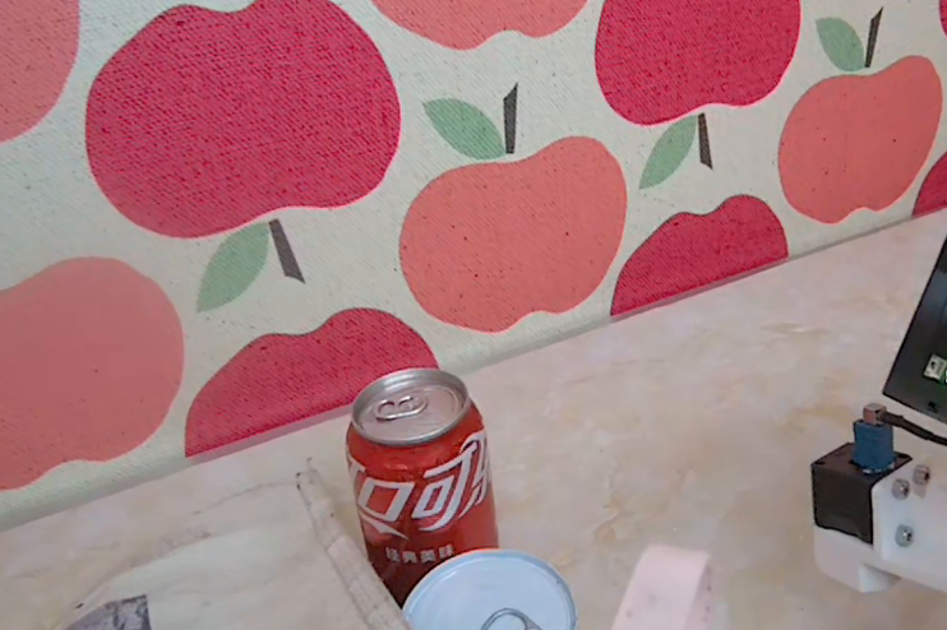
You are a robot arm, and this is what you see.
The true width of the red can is 6.0 cm.
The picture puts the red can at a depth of 37.4 cm.
